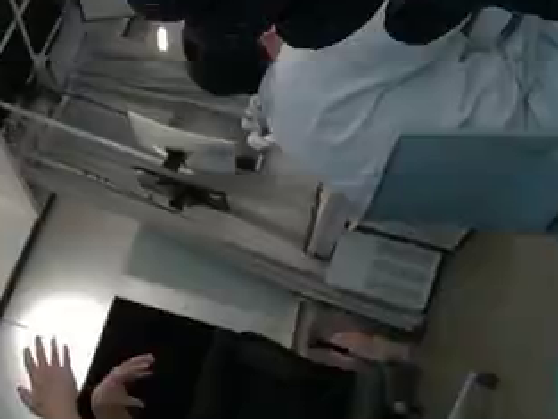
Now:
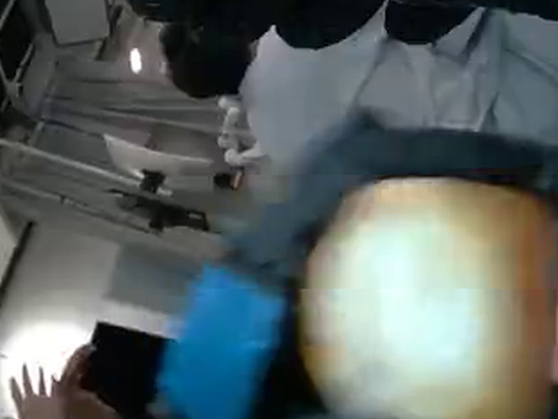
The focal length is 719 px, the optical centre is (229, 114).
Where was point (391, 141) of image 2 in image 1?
moved
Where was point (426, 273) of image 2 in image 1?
moved
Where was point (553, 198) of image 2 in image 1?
moved
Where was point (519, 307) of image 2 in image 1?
moved
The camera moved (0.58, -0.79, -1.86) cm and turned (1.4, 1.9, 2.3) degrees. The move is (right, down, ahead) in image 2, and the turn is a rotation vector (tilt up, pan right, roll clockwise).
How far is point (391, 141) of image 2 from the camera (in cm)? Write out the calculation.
Match in image 1: it moved, so can't triangulate
Depth by eye ≈ 16.8 cm
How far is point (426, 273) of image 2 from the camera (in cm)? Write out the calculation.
Match in image 1: it moved, so can't triangulate
Depth by eye ≈ 14.0 cm
